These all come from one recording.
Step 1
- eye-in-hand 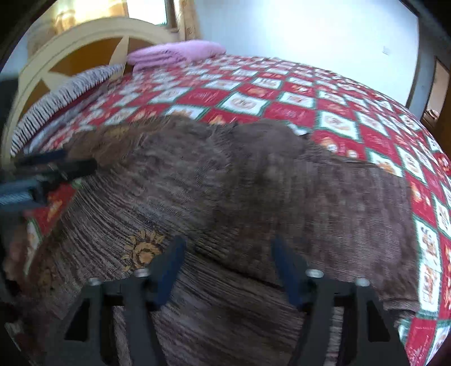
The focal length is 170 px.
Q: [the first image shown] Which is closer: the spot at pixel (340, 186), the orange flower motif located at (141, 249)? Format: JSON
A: {"value": "orange flower motif located at (141, 249)"}
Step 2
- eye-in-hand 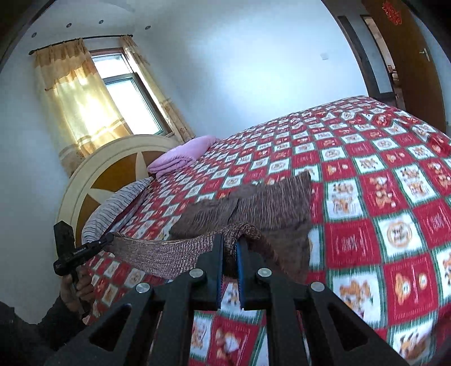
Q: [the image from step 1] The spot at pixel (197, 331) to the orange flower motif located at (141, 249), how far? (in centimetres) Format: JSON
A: {"value_cm": 8.6}
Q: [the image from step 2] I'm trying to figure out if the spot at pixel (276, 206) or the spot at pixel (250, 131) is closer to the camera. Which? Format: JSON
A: {"value": "spot at pixel (276, 206)"}
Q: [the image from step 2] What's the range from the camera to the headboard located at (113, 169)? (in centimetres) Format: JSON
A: {"value_cm": 122.6}
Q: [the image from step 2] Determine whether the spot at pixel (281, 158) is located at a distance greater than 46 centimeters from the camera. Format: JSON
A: {"value": true}
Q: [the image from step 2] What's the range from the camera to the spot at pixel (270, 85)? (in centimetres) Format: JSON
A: {"value_cm": 185.9}
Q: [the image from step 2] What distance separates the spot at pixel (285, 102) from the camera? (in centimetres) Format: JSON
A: {"value_cm": 192.7}
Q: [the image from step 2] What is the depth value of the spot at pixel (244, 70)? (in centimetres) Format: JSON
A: {"value_cm": 183.8}
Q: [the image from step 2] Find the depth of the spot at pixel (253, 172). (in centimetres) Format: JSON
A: {"value_cm": 67.2}
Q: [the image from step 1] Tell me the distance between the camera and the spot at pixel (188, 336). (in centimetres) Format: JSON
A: {"value_cm": 9.2}
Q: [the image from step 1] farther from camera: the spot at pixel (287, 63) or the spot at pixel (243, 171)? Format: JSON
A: {"value": "spot at pixel (287, 63)"}
